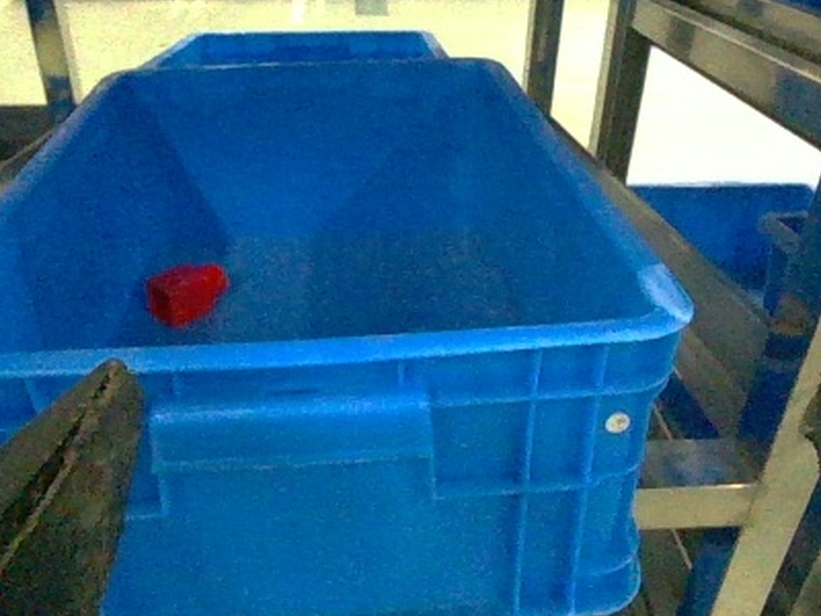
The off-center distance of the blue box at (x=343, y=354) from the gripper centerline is three centimetres left.
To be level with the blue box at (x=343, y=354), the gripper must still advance sixteen centimetres.
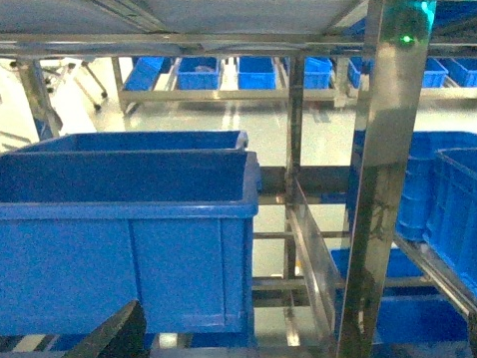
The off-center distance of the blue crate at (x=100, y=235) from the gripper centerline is twenty centimetres left.
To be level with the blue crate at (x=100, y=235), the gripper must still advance twenty-nine centimetres.
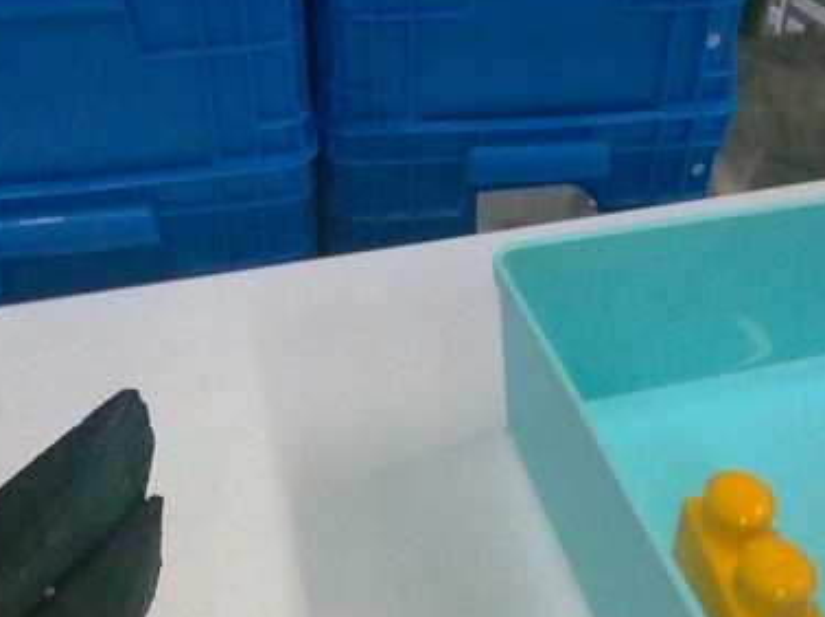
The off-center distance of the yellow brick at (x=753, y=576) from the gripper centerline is ten centimetres right.
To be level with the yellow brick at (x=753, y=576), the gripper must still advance twelve centimetres.
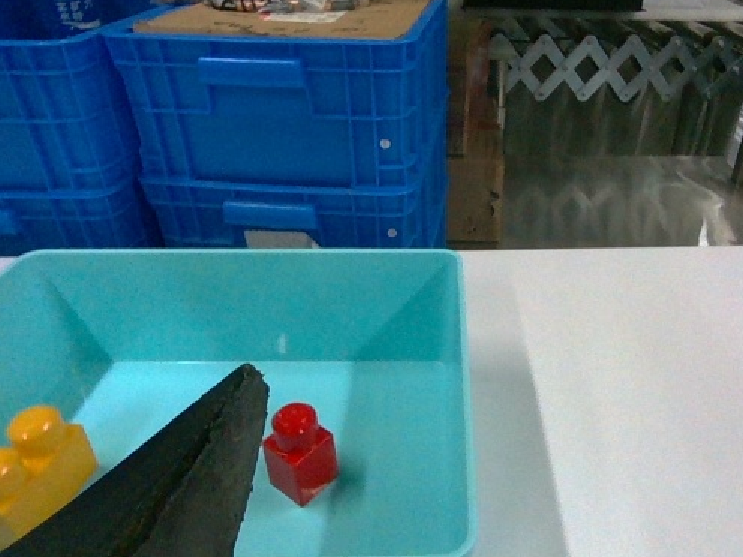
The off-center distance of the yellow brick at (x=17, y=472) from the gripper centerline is twenty-four centimetres left.
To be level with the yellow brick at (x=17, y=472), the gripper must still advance fourteen centimetres.
